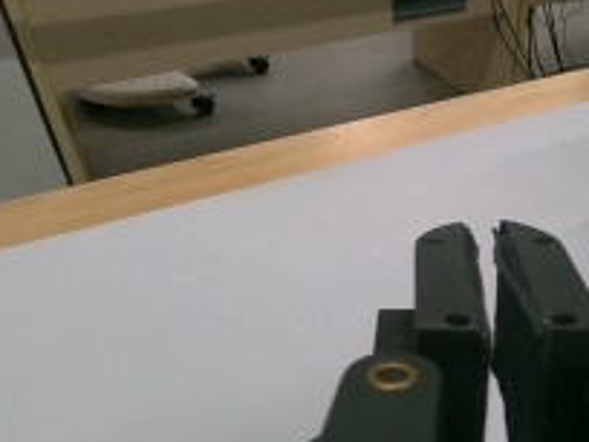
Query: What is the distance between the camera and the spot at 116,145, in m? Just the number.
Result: 1.87
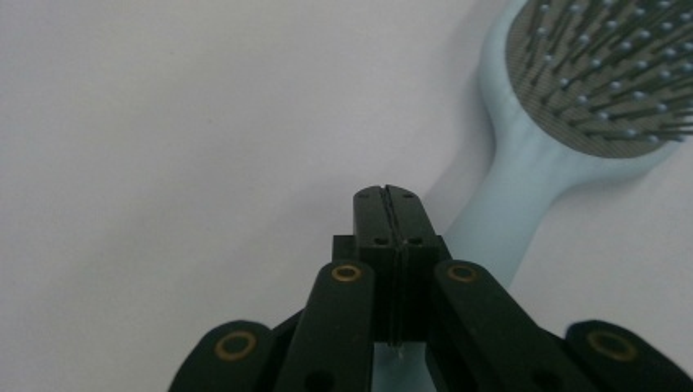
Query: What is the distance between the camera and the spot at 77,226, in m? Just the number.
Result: 0.13
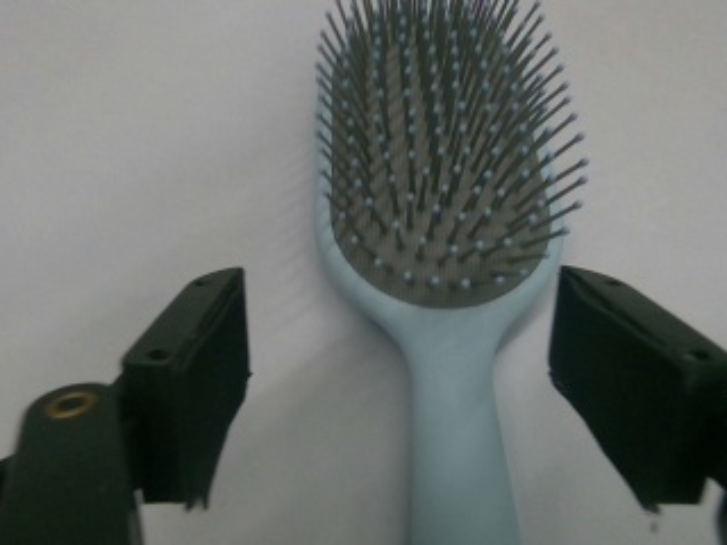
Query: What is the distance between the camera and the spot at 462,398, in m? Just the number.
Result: 0.11
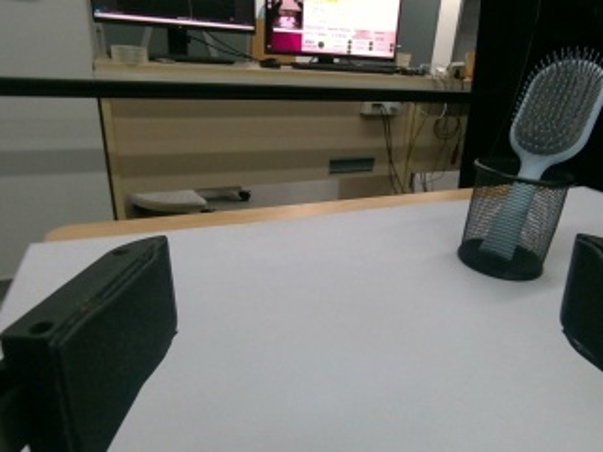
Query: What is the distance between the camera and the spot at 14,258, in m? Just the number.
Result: 1.33
